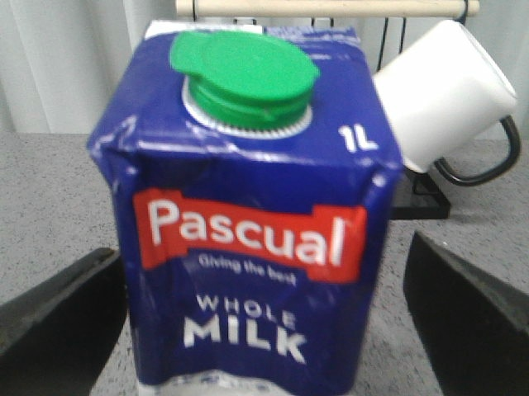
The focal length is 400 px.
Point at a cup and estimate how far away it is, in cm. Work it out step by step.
Pixel: (443, 91)
Edge pixels: (402, 53), (498, 175)
Span in pixels = √((498 - 402)² + (175 - 53)²) = 155 px
Real span ≈ 11.9 cm
Distance = focal length · real span / span in pixels = 400 · 11.9 / 155 = 30.7 cm
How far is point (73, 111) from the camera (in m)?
0.51
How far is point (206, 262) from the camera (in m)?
0.10
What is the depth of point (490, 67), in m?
0.30
